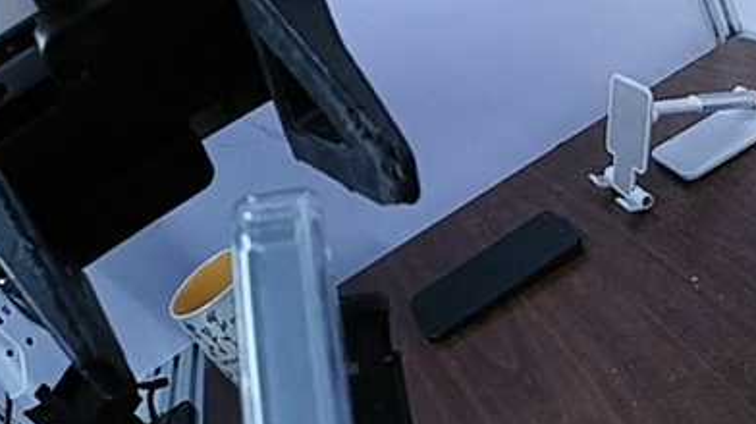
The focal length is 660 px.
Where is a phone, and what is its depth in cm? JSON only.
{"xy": [546, 239], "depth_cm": 51.3}
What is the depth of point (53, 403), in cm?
45.8
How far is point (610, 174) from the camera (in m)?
0.521
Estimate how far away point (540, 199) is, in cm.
58.3
